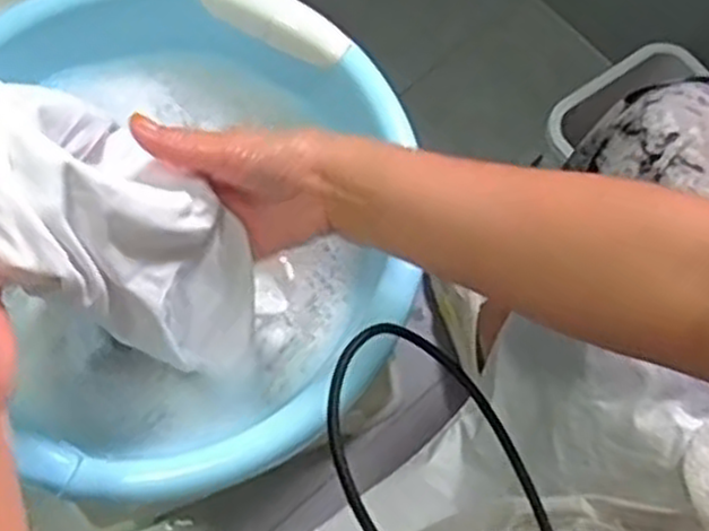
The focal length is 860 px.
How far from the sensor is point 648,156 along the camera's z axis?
20.22 inches

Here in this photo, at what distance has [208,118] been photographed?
61.8 cm

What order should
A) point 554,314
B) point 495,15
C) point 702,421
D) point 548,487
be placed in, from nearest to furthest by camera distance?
1. point 554,314
2. point 702,421
3. point 548,487
4. point 495,15

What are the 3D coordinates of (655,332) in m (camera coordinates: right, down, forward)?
(0.134, 0.029, 0.389)

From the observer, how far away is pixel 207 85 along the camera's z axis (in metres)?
0.638

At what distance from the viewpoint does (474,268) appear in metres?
0.439

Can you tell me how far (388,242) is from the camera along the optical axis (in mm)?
458

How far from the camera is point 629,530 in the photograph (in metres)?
0.489

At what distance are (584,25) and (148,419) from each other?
821 millimetres

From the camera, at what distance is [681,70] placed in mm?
898

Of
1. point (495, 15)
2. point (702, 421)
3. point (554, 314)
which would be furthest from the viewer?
point (495, 15)

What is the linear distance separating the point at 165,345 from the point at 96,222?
0.108m

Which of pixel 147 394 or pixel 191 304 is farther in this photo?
pixel 147 394

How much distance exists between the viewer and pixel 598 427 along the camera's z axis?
0.517 m

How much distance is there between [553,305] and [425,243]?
2.82 inches

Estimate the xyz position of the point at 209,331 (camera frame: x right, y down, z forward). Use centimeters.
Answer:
(-8.6, 3.9, 51.0)

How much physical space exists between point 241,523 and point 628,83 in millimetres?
622

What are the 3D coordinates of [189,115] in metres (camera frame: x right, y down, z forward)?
(-0.121, -0.110, 0.619)

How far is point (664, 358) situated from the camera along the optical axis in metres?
0.405

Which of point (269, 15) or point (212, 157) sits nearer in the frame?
point (212, 157)

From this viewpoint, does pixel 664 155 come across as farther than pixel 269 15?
No

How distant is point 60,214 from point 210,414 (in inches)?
8.78

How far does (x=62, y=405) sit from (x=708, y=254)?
400 mm
